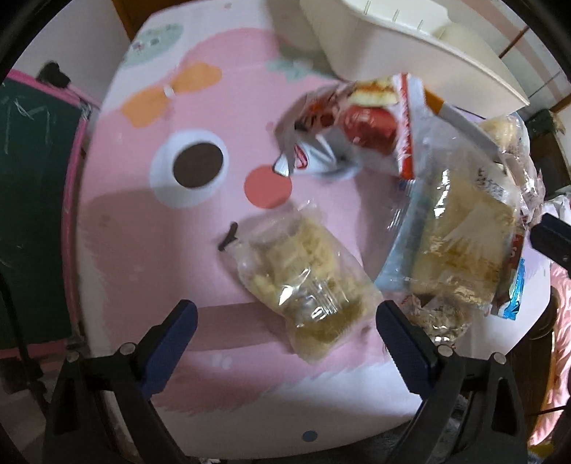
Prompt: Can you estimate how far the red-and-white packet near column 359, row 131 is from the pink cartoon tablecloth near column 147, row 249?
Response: That's roughly 15.2 centimetres.

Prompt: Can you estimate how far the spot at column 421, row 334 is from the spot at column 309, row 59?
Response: That's roughly 24.2 centimetres.

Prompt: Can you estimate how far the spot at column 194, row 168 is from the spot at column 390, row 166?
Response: That's roughly 12.7 centimetres.

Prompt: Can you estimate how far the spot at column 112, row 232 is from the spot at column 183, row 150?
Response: That's roughly 8.2 centimetres.

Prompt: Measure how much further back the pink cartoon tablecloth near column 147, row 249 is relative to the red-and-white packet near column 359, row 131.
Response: I'd say 2.2 centimetres.

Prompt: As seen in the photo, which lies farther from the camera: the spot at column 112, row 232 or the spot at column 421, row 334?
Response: The spot at column 112, row 232 sits farther back.

